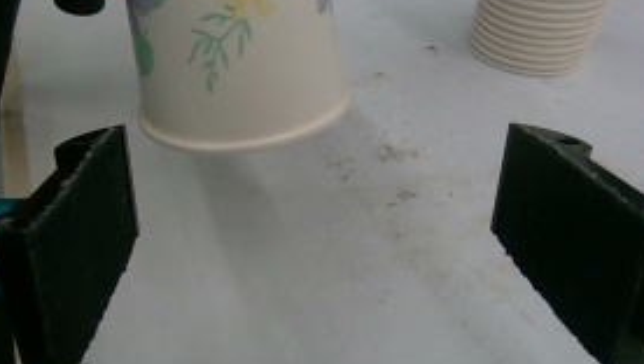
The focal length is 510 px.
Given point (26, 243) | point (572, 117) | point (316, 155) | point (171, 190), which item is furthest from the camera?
point (572, 117)

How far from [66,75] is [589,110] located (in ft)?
1.049

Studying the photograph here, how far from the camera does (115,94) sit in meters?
0.306

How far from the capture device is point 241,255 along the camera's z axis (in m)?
0.214

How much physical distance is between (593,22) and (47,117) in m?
0.326

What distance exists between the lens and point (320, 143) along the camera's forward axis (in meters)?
0.272

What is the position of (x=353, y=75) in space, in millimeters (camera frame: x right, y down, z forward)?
(19, -67, 322)

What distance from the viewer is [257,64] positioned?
5.24 inches

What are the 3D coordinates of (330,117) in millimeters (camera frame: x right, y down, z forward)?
(2, -19, 151)

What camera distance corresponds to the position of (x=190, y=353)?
0.181 meters

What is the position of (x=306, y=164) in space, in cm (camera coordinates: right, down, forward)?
(-0.8, -0.9, 25.8)

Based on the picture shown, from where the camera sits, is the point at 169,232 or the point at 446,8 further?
the point at 446,8

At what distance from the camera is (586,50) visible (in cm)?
32.5

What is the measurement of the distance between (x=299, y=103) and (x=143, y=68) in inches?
1.84

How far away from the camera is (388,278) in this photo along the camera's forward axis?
0.682ft

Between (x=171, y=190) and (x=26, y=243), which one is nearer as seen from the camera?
(x=26, y=243)

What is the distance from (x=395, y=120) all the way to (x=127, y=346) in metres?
0.182

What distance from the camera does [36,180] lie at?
24.6 cm

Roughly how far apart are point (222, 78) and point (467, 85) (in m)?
0.217

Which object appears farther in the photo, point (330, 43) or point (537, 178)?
point (330, 43)

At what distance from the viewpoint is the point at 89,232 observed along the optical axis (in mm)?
84

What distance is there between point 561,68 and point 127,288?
278 mm

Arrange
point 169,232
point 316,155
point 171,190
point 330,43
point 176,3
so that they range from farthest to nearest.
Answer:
point 316,155 > point 171,190 > point 169,232 > point 330,43 > point 176,3
